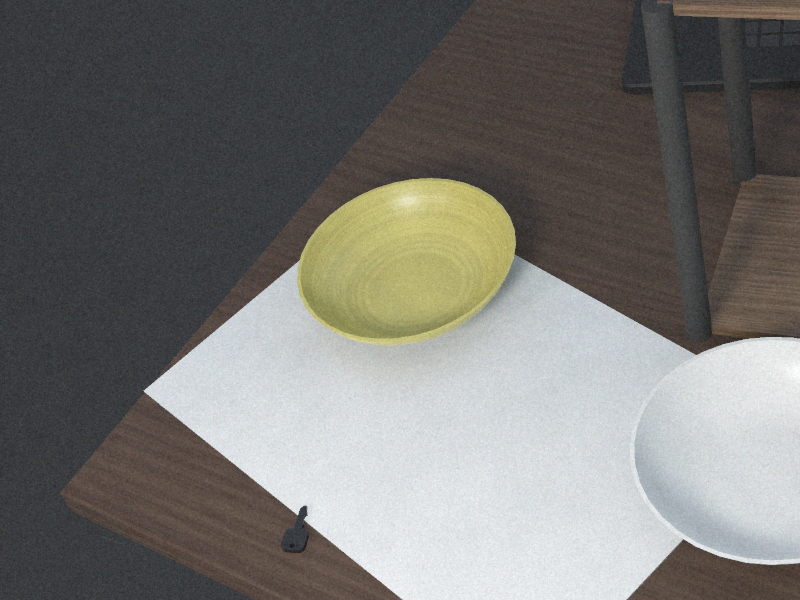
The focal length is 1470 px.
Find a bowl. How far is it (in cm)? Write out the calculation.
Pixel: (406, 261)
Opposite edges: (305, 305), (510, 218)
Apparent size = sqrt((510 - 305)^2 + (305 - 218)^2) = 223 px
Actual size: about 17.8 cm
Depth = focal length * actual size / apparent size = 1470 * 17.8 / 223 = 117.3 cm
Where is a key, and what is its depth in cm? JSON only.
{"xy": [296, 535], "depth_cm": 105.8}
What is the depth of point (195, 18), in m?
2.93
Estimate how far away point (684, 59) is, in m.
1.30
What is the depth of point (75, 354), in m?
2.36
